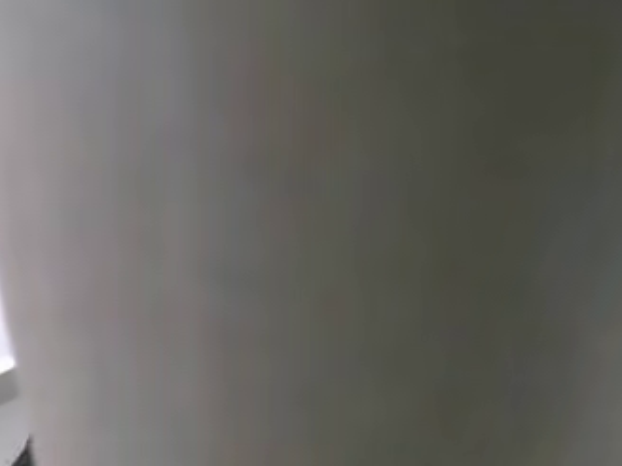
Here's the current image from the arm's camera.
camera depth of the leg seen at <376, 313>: 5.3 centimetres
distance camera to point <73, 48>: 5.1 centimetres
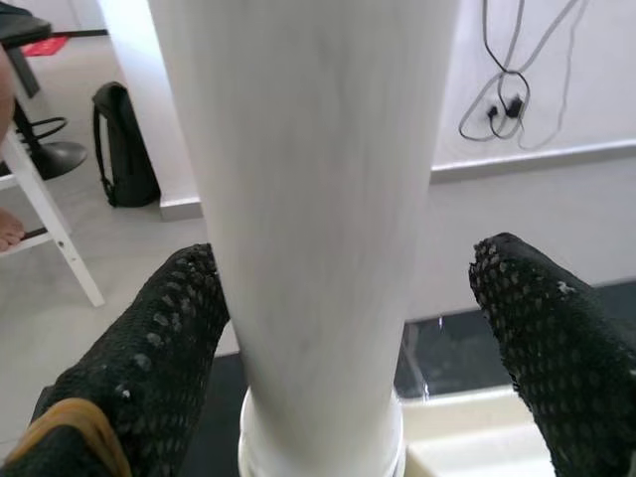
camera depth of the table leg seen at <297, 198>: 5.7 centimetres
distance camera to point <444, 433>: 18.4 centimetres
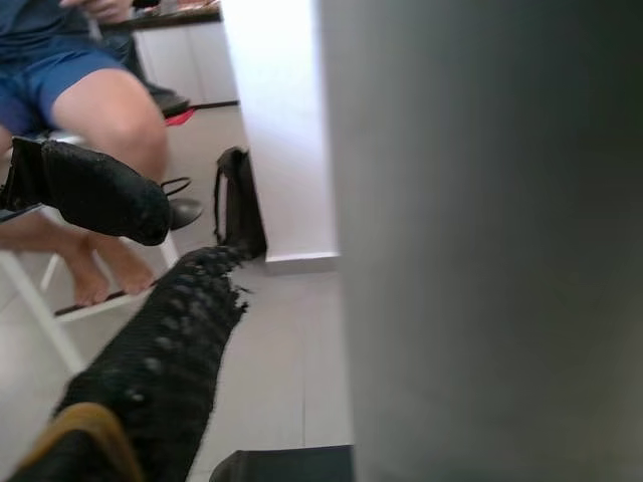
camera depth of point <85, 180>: 14.8 centimetres
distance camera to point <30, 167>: 15.1 centimetres
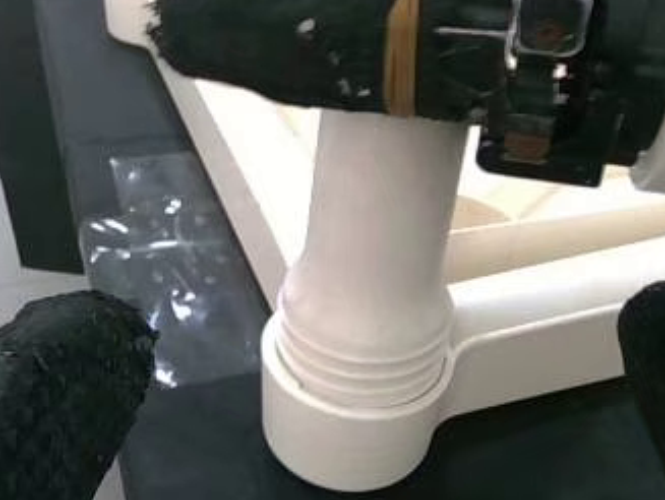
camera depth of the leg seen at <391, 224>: 20.1 centimetres
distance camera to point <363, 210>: 19.9 centimetres
